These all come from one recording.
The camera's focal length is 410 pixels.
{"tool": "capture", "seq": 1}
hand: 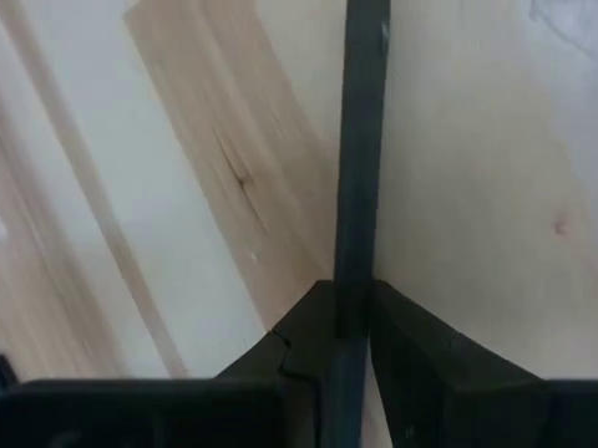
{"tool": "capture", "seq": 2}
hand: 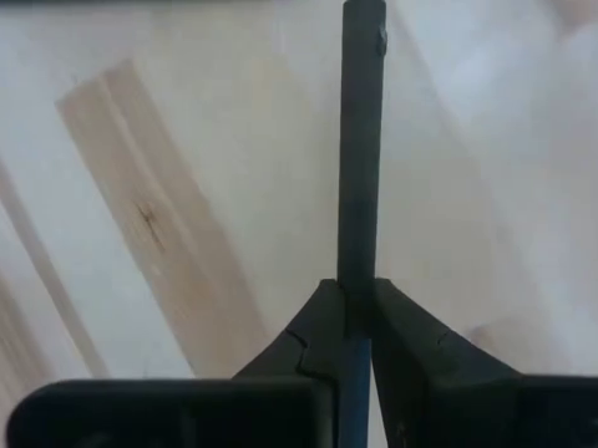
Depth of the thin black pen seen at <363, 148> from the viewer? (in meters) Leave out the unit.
0.089
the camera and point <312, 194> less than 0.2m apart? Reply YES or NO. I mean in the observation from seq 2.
YES
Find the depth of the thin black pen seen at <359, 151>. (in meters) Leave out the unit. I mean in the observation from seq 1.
0.094
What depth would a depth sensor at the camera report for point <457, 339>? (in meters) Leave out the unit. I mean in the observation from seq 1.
0.070
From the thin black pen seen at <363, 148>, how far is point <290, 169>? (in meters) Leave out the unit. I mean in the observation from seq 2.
0.067
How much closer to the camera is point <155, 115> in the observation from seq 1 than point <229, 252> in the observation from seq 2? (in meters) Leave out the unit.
0.043
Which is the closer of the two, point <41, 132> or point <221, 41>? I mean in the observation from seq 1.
point <221, 41>
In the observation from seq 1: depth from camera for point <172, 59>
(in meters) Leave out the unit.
0.112
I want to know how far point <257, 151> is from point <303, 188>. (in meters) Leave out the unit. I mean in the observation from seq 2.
0.023
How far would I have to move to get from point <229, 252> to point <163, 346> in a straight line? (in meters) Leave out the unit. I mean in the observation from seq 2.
0.050
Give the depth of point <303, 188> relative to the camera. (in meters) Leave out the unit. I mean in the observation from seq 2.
0.153
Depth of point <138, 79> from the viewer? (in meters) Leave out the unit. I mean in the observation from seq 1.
0.117
